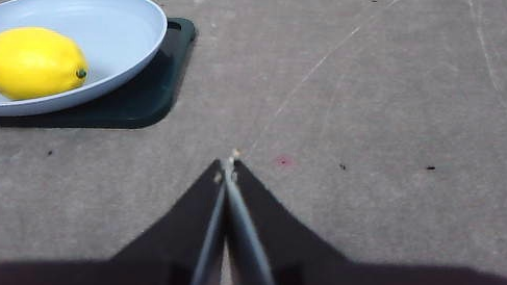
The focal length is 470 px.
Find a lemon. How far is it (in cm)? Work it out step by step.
Position in the image: (34, 62)
Endpoints: (30, 27), (38, 97)
Span in pixels = √((38 - 30)² + (97 - 27)²) = 70 px
True span ≈ 5.3 cm
Depth = focal length · true span / span in pixels = 470 · 5.3 / 70 = 35.6 cm
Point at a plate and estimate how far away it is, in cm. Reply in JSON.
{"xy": [116, 24], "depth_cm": 44.8}
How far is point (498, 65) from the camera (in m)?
0.38
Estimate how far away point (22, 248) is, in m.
0.26
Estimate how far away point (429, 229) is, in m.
0.25
